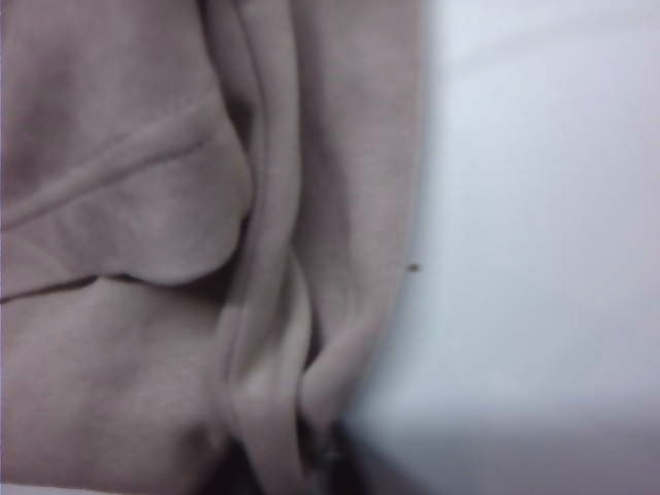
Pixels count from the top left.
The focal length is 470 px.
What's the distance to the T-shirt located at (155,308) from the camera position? approx. 103 mm
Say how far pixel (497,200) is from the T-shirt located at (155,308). approx. 75 mm
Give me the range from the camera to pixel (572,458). approx. 85 mm
